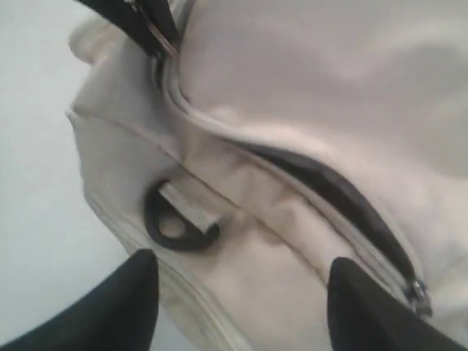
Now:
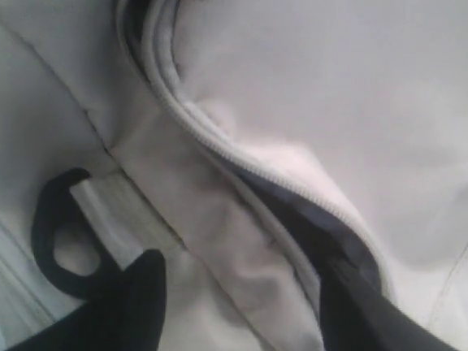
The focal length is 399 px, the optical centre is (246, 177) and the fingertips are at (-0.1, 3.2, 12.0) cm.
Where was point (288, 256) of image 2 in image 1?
[298, 191]
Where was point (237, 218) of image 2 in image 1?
[259, 178]
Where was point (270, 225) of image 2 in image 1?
[278, 175]
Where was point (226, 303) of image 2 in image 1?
[268, 233]
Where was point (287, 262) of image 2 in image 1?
[299, 195]
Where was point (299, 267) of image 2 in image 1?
[307, 195]
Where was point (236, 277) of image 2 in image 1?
[267, 213]
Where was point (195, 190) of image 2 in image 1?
[231, 170]
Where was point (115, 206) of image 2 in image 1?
[188, 193]
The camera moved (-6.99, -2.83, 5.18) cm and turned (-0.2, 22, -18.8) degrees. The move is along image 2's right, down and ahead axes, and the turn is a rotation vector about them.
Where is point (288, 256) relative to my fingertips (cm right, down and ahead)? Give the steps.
Match in image 1: (298, 191)
Lens distortion: small
Without the rotation = (298, 191) rotated by (0.2, -22, 18.8) degrees = (138, 181)
Parallax in x = 138 - 288 = -150 px
Pixels from centre = 138 - 246 = -108 px
Depth = (focal length * move right - pixels from centre * move ahead) / parallax = (399 * (-6.99) - (-108) * 5.18) / (-150) = (-2789.01 - (-559.44)) / (-150) = -2229.57 / (-150) = 14.9 cm
Right of the camera = (x - centre x) * depth / focal length = (288 - 246) * 14.9 / 399 = 1.6 cm
Down from the camera = (y - centre y) * depth / focal length = (256 - 177) * 14.9 / 399 = 3.0 cm
Offset = (right, down, depth) - fingertips = (1.6, 3.0, 14.9) - (-0.1, 3.2, 12.0) = (1.7, -0.2, 2.9) cm
Would closing now pinch that exact spot? no
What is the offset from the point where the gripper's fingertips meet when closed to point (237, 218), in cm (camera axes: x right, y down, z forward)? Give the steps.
Match in image 1: (259, 178)
Lens distortion: small
Without the rotation = (259, 178) rotated by (0.2, -22, 18.8) degrees = (102, 155)
Parallax in x = 102 - 237 = -135 px
Pixels from centre = 102 - 246 = -144 px
Depth = (focal length * move right - pixels from centre * move ahead) / parallax = (399 * (-6.99) - (-144) * 5.18) / (-135) = (-2789.01 - (-745.92)) / (-135) = -2043.09 / (-135) = 15.1 cm
Right of the camera = (x - centre x) * depth / focal length = (237 - 246) * 15.1 / 399 = -0.3 cm
Down from the camera = (y - centre y) * depth / focal length = (218 - 177) * 15.1 / 399 = 1.6 cm
Offset = (right, down, depth) - fingertips = (-0.3, 1.6, 15.1) - (-0.1, 3.2, 12.0) = (-0.2, -1.6, 3.1) cm
Would closing now pinch that exact spot? no
